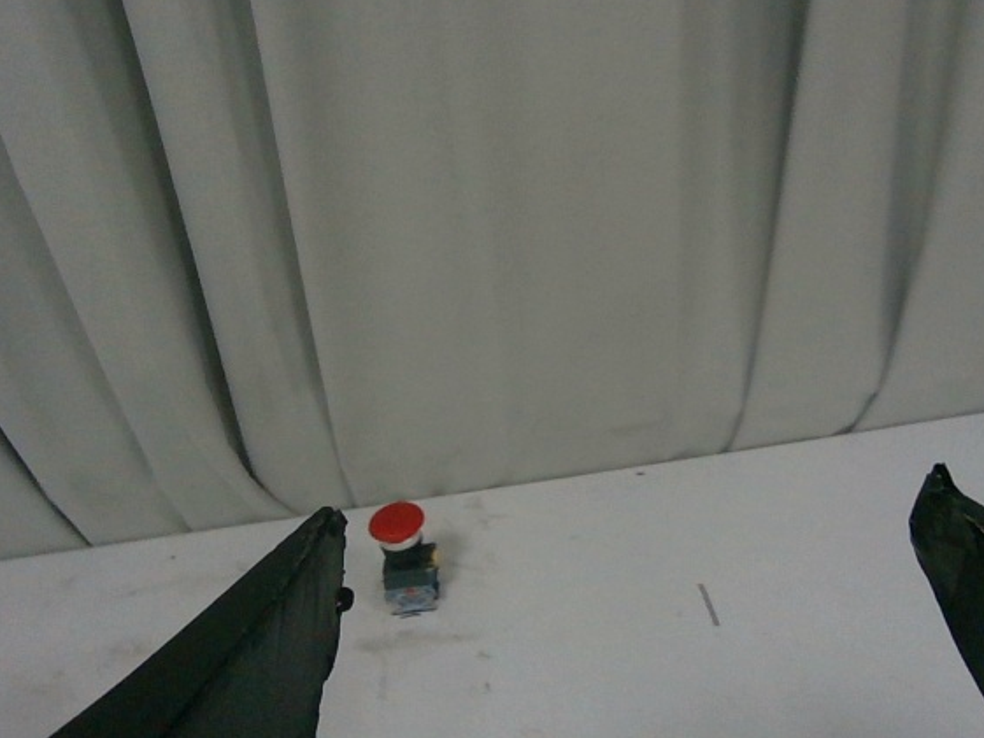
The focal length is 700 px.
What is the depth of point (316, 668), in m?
0.093
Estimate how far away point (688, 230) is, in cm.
49.0
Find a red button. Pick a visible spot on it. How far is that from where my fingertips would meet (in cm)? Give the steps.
Where the fingertips would meet: at (600, 510), depth ≈ 10.0 cm
Red button: at (397, 521), depth ≈ 47.2 cm
Forward = object depth - fingertip depth = 47.2 - 10.0 = 37.2 cm
Right of the fingertips ≈ -10.8 cm
Down from the fingertips ≈ 9.1 cm
Total distance = √(forward² + right² + down²) = √(37.2² + (-10.8)² + 9.1²) = 39.8 cm
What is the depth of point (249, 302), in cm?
47.7
